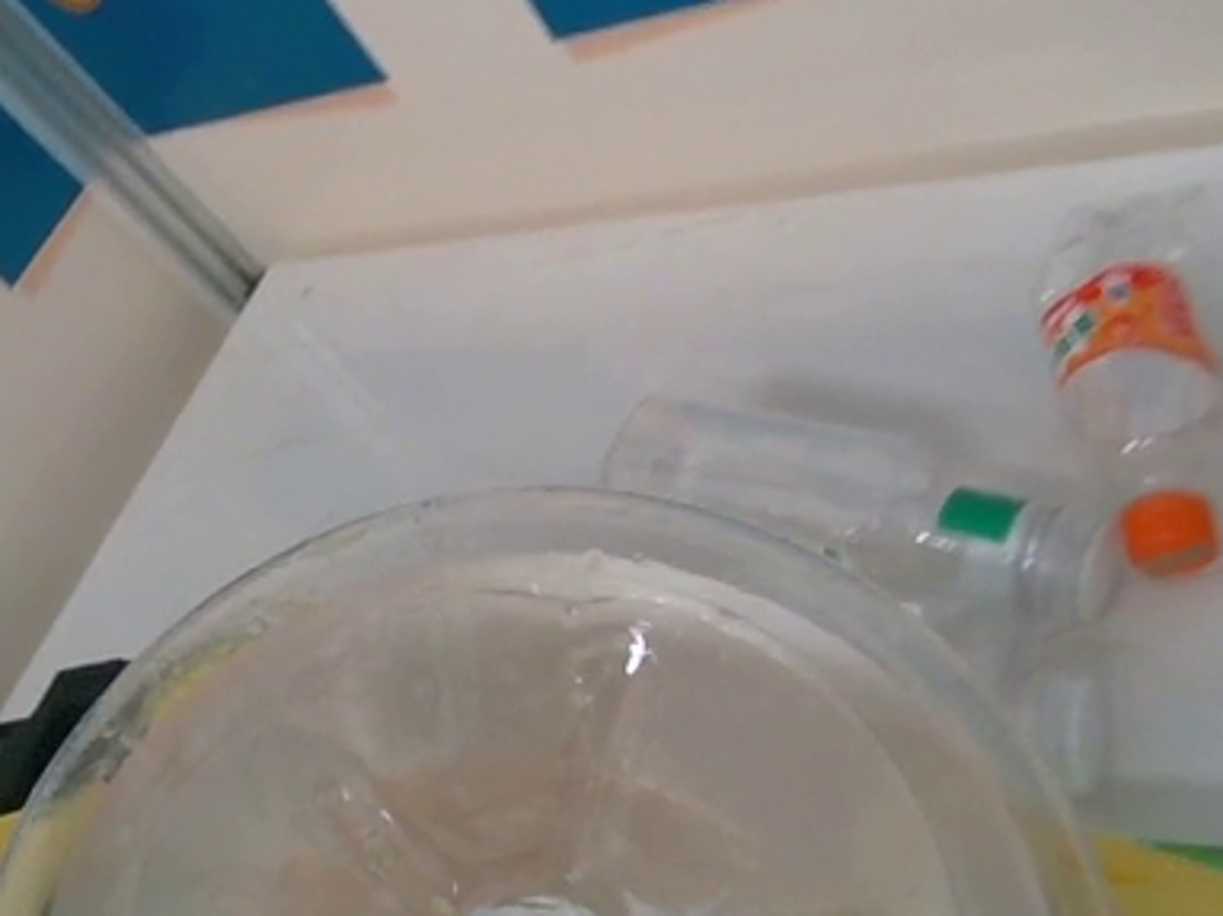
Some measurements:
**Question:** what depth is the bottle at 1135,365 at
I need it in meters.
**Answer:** 0.457

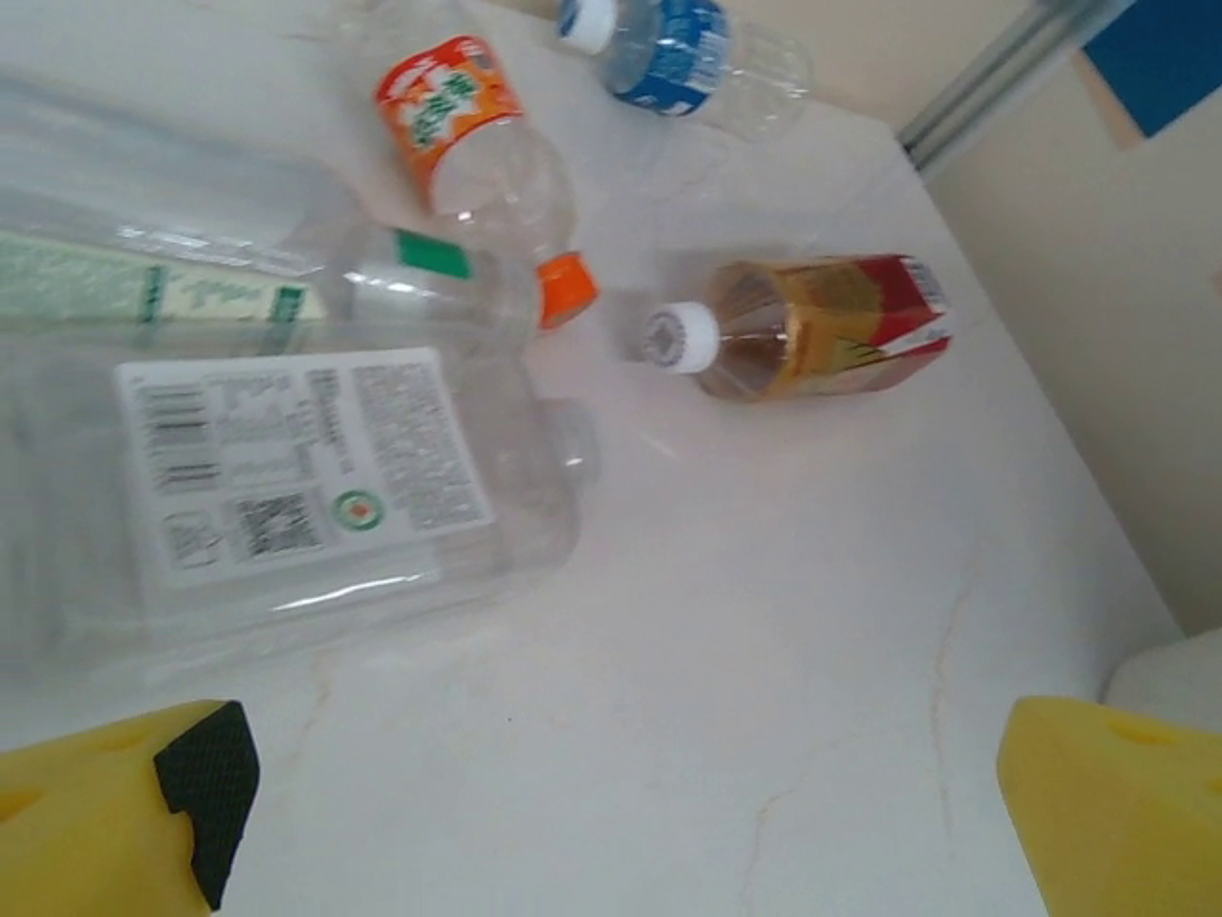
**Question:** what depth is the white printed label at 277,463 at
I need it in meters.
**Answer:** 0.192

